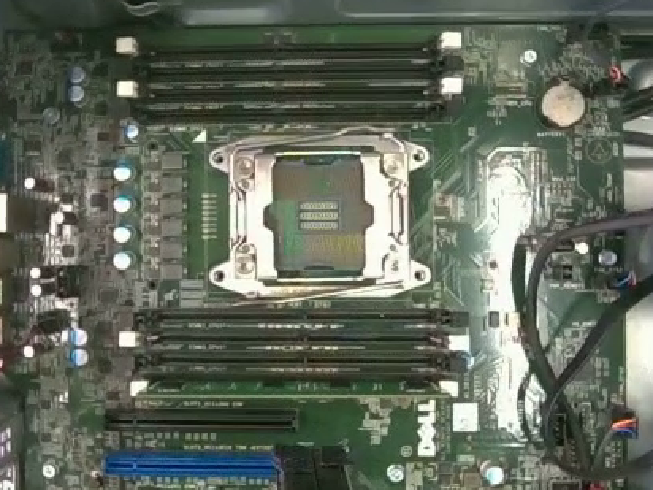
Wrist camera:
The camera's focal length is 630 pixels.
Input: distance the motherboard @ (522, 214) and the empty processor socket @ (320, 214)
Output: about 4 in
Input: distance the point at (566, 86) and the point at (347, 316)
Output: about 6 in
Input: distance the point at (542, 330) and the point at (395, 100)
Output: about 5 in
